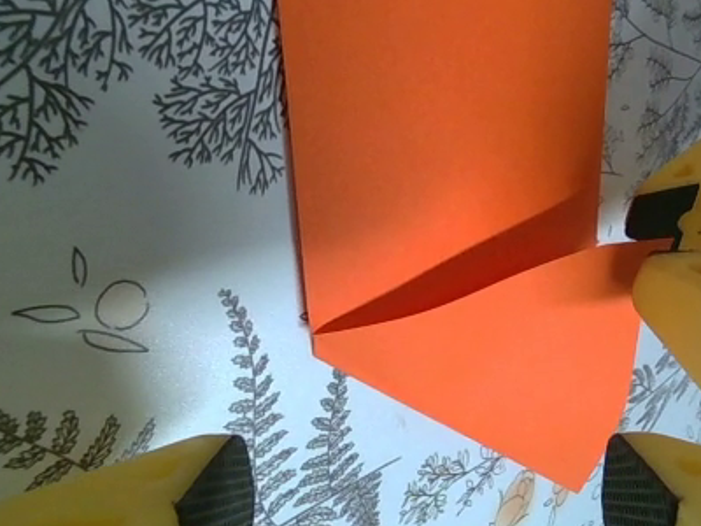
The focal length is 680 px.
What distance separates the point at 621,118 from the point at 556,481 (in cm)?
10.9

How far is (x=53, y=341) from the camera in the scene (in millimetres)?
92

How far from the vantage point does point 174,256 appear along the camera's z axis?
3.94 inches

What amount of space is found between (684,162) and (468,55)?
2.84 inches

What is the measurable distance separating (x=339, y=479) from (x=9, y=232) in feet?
0.261

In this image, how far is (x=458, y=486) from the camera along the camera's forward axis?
16.8 centimetres

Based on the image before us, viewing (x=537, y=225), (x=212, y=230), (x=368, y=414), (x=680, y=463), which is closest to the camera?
(x=680, y=463)

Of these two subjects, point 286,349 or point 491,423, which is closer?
point 286,349

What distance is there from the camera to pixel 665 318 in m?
0.149

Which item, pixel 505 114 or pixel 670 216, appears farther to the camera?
pixel 670 216

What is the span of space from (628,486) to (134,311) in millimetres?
69

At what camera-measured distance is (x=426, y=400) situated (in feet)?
0.492

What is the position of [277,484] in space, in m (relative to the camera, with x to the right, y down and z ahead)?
(-0.013, 0.039, 0.126)

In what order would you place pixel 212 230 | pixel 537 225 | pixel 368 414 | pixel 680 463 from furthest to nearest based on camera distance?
pixel 537 225, pixel 368 414, pixel 212 230, pixel 680 463

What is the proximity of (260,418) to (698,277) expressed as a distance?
9.4cm

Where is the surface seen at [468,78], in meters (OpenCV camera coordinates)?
(0.024, -0.037, 0.133)

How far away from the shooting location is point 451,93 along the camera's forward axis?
0.430 ft

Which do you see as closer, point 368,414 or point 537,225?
point 368,414

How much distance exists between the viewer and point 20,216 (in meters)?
0.085

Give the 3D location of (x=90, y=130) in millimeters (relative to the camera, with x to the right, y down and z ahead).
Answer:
(-32, -17, 87)

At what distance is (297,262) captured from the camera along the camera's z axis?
0.379ft

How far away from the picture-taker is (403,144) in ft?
0.411
